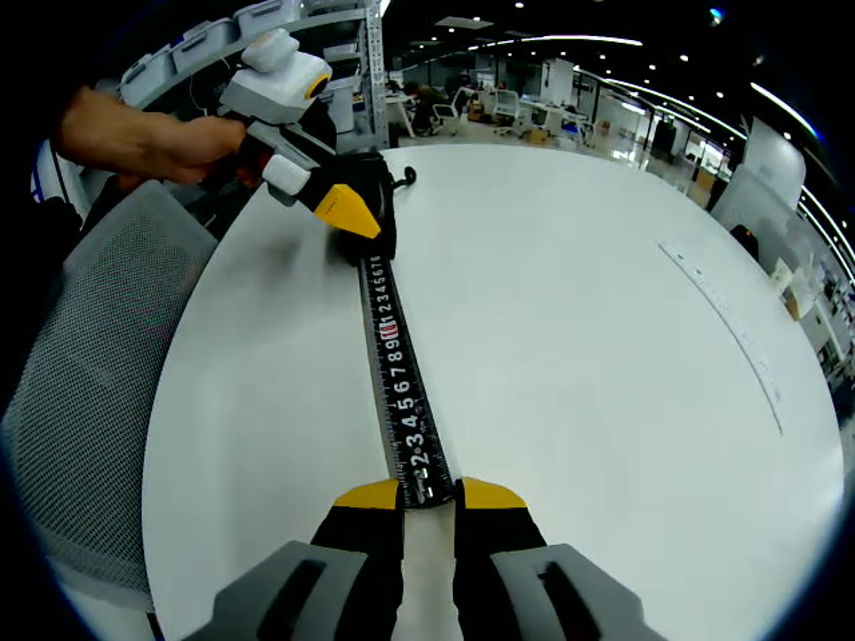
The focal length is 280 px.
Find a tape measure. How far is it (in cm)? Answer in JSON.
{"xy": [410, 437], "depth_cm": 12.3}
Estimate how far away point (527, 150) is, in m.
0.50
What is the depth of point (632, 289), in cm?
21.2
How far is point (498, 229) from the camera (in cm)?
26.2
